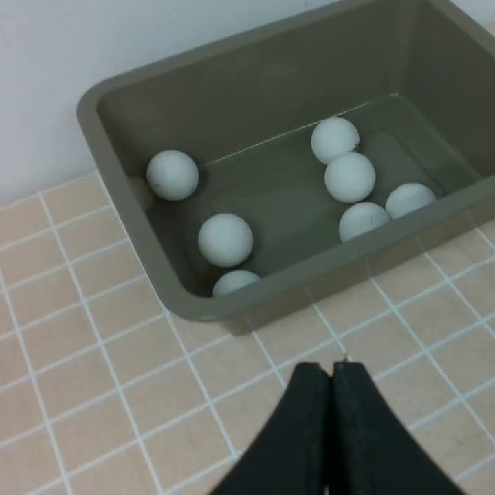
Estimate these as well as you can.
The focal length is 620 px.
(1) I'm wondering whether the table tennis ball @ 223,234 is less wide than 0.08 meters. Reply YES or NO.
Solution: YES
